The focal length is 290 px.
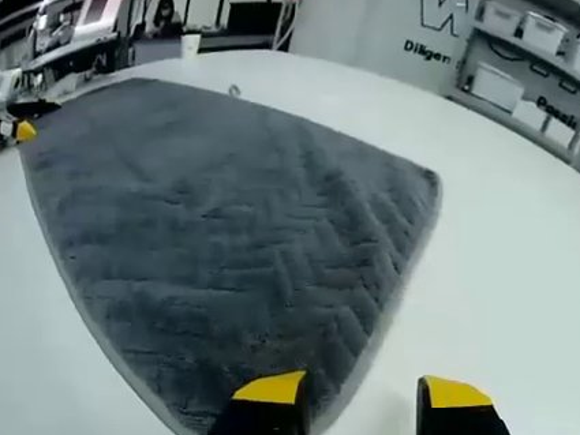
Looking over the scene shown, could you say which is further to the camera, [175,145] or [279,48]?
[279,48]

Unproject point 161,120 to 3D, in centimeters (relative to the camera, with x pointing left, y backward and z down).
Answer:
(17.5, -34.4, -12.9)

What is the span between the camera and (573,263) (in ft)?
0.661

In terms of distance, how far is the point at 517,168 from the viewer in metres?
0.406

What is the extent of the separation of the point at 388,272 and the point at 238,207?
113 millimetres

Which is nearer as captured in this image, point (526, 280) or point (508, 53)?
point (526, 280)

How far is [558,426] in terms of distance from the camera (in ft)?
0.252

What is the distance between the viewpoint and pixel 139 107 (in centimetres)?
39.4

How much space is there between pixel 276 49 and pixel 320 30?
47.6 cm

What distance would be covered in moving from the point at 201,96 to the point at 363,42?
256.6cm

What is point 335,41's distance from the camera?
2.483 meters

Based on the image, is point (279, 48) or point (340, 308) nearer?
point (340, 308)

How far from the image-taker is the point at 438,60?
2.052 meters

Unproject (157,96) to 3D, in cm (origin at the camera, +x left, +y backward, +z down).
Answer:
(24.1, -44.0, -21.3)

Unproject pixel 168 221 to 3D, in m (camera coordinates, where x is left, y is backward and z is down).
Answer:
(0.085, -0.189, 0.001)

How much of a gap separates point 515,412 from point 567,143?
2395 mm

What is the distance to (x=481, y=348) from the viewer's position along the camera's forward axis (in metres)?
0.129

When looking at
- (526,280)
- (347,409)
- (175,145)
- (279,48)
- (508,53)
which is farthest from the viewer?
(279,48)

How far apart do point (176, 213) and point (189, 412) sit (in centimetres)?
13.5

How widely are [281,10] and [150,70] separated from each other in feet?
7.804

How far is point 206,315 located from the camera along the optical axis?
13.6 cm

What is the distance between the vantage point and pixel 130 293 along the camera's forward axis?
0.459 ft

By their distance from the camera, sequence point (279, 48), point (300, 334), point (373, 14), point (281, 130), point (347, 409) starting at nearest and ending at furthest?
point (347, 409)
point (300, 334)
point (281, 130)
point (373, 14)
point (279, 48)
